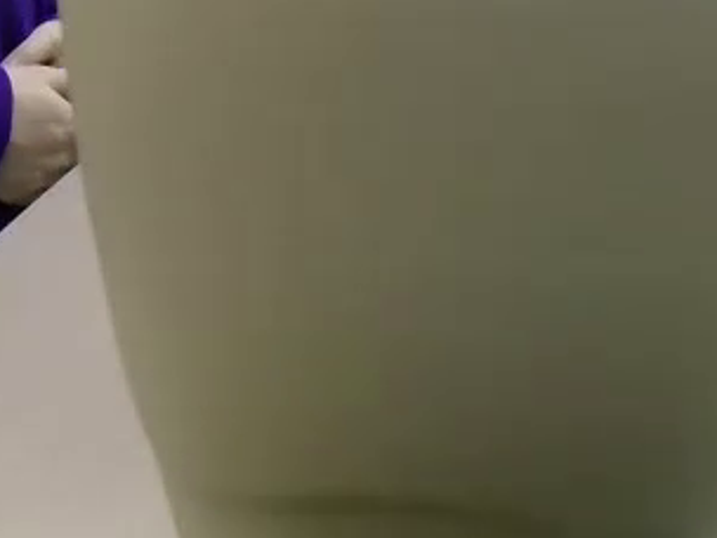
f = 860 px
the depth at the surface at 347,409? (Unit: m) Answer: Approximately 0.066 m
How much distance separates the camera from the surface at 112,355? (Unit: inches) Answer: Approximately 11.8 in
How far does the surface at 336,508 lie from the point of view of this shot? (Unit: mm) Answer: Approximately 71 mm
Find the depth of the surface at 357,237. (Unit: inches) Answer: Approximately 2.4 in
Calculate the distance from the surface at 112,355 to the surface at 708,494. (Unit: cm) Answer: Approximately 25.9 cm
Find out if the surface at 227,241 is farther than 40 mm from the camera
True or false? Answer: True
